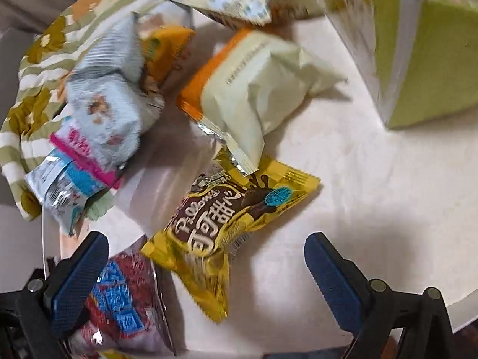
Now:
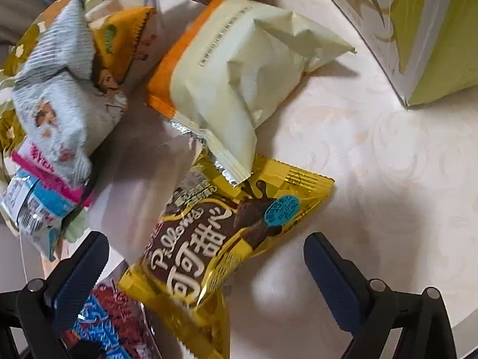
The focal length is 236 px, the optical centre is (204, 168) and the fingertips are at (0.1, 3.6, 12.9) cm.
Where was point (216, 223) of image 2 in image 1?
[228, 201]
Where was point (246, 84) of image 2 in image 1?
[260, 102]
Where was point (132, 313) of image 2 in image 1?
[146, 280]
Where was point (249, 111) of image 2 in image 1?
[261, 122]
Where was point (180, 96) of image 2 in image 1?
[209, 105]
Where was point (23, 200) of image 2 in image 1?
[54, 177]
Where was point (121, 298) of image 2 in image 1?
[138, 266]
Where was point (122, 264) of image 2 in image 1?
[142, 238]
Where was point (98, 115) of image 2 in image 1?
[145, 111]
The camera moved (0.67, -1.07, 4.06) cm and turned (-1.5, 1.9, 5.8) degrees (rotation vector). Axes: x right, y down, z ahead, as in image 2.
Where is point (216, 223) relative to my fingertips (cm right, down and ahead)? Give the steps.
Same point in image 1: (228, 201)
Lens distortion: small
Corrected for the turn = (228, 201) rotated by (1.5, -1.9, -5.8) degrees = (223, 192)
Shift in y = 192 - 223 = -31 px
Pixels from centre = 192 - 168 = 24 px
Depth = (focal length × move down - pixels from centre × move ahead) / shift = (236 × (-1.07) - 24 × 4.06) / (-31) = (-252.52 - 97.44) / (-31) = -349.96 / (-31) = 11.3 cm
Right of the camera = (x - centre x) × depth / focal length = (216 - 204) × 11.3 / 236 = 0.6 cm
Down from the camera = (y - centre y) × depth / focal length = (223 - 168) × 11.3 / 236 = 2.6 cm
Offset = (right, down, depth) - fingertips = (0.6, 2.6, 11.3) - (0.1, 3.6, 12.9) = (0.5, -1.0, -1.6) cm
Between the fingers? maybe
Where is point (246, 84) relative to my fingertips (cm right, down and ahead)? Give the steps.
Same point in image 1: (260, 102)
Lens distortion: small
Corrected for the turn = (260, 102) rotated by (1.5, -1.9, -5.8) degrees = (245, 91)
Shift in y = 91 - 84 = 7 px, too small to triangulate
Depth by eye ≈ 11.2 cm
Right of the camera ≈ 2.1 cm
Down from the camera ≈ -4.2 cm
Offset = (right, down, depth) - fingertips = (2.1, -4.2, 11.2) - (0.1, 3.6, 12.9) = (2.0, -7.8, -1.7) cm
Between the fingers? no
